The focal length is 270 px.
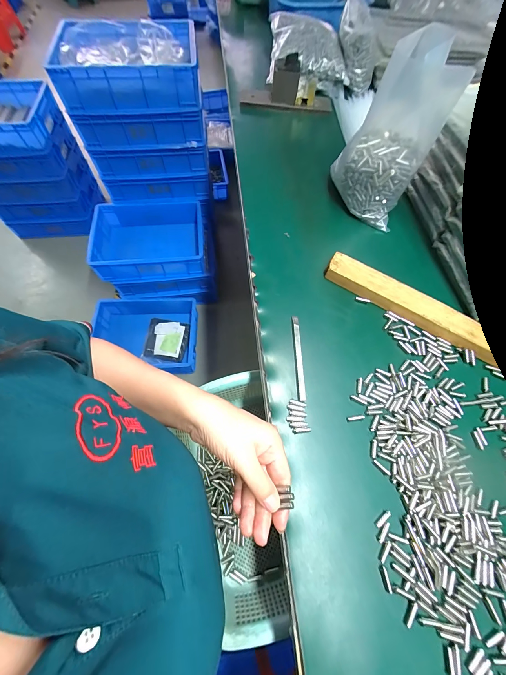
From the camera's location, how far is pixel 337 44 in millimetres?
607

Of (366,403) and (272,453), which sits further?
(366,403)

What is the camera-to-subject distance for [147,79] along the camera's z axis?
2.467ft

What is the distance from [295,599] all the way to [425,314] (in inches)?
14.61

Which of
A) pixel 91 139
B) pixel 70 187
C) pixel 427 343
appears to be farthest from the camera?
pixel 70 187

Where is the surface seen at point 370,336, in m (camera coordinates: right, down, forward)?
(0.171, -0.001, 0.395)

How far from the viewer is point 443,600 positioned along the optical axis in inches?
10.51

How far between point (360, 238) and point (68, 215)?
4.591 feet

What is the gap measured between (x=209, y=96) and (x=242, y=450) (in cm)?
218.5

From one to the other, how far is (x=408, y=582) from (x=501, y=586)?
0.095m

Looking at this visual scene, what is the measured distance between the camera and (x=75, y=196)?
47.65 inches

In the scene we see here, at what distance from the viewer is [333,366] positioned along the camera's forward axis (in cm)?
37.1

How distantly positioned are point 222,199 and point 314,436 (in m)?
1.508

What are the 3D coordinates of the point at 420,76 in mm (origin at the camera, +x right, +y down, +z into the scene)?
(228, -356, 373)

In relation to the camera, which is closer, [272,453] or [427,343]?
[272,453]

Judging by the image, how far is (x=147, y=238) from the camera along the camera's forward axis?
1.106 m

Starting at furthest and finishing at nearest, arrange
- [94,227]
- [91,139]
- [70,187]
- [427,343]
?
1. [70,187]
2. [94,227]
3. [91,139]
4. [427,343]

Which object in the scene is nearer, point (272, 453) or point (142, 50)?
point (272, 453)

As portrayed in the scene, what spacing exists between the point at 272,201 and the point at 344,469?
0.442m

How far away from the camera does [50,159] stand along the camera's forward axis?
1.077 m

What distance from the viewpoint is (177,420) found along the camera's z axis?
27.7 centimetres

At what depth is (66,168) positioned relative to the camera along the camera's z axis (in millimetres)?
1137

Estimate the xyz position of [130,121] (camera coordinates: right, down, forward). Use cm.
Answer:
(-37.9, -66.8, 84.7)
